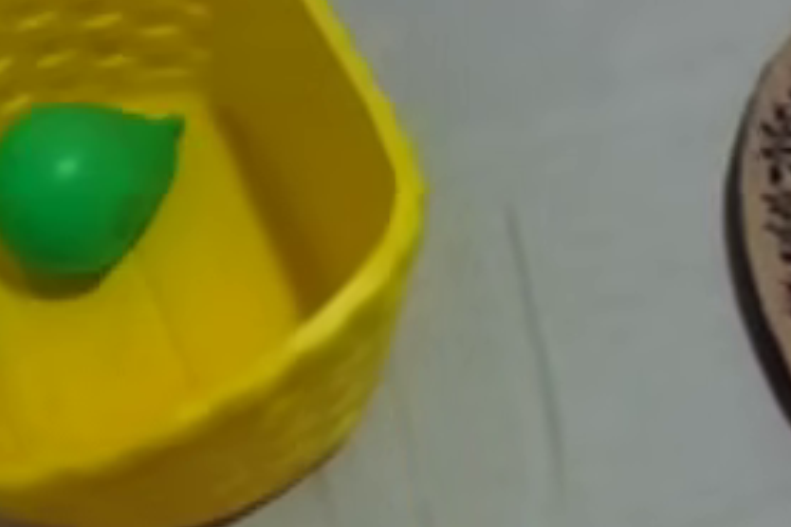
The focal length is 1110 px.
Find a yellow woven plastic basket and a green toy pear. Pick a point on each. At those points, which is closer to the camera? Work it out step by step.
Yellow woven plastic basket: at (214, 414), depth ~ 30.5 cm
Green toy pear: at (78, 183), depth ~ 42.8 cm
Comparison: 30.5 < 42.8
Closer to the camera: yellow woven plastic basket
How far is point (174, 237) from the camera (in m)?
0.470
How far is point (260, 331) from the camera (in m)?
0.441
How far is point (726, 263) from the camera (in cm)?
41.9
